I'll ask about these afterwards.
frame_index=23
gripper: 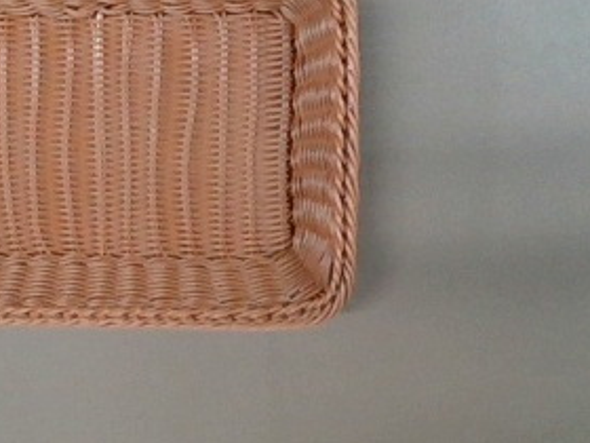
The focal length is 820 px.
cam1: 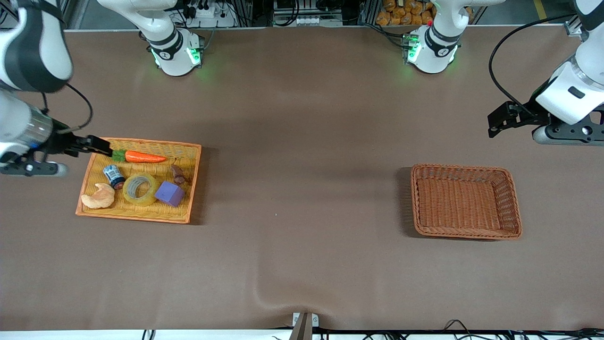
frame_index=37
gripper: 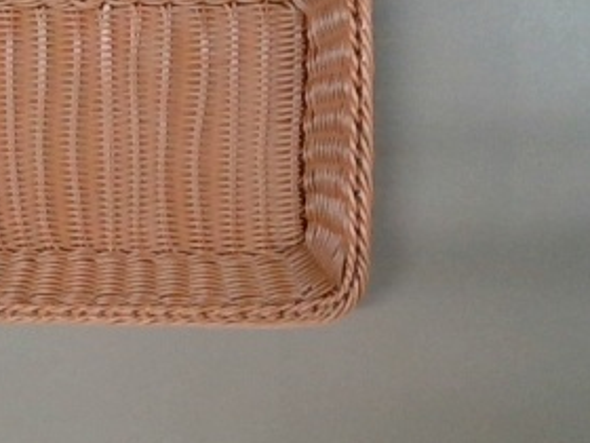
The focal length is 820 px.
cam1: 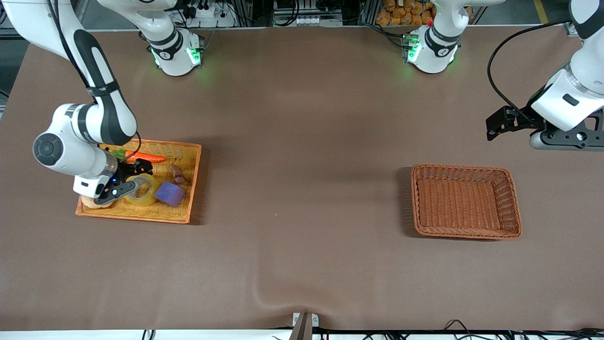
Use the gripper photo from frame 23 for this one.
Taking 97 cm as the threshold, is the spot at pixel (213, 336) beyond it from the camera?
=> No
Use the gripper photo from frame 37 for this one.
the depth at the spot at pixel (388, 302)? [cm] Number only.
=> 59.8
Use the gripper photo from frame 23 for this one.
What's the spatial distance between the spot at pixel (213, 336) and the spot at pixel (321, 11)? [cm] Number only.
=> 24.5
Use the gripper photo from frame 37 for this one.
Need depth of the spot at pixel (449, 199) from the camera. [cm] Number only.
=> 58.9
